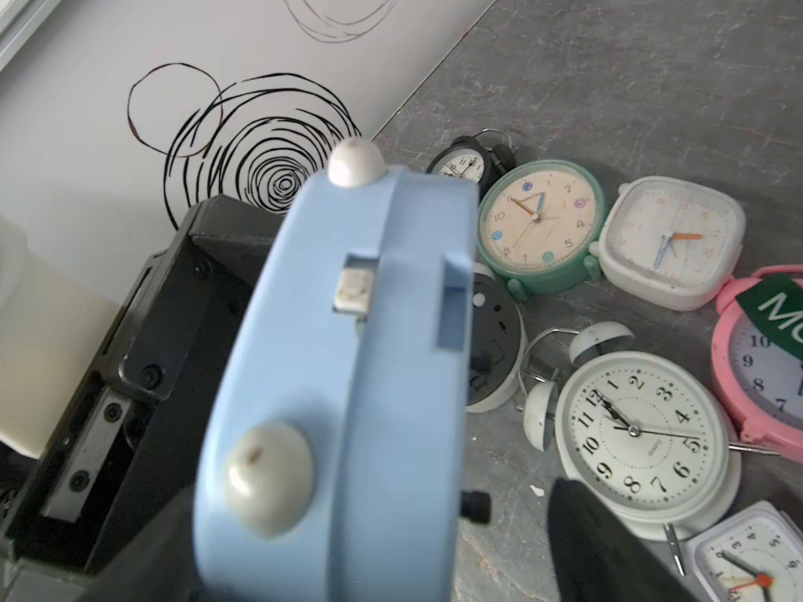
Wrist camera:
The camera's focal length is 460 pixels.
<question>Approach-axis distance from fingertips to the pink clock at x=799, y=411, please.
a: 15.3 cm b: 7.3 cm</question>
<answer>a</answer>
<question>To center the gripper on the pink clock at x=799, y=411, go left or right?
a: left b: right</question>
<answer>b</answer>
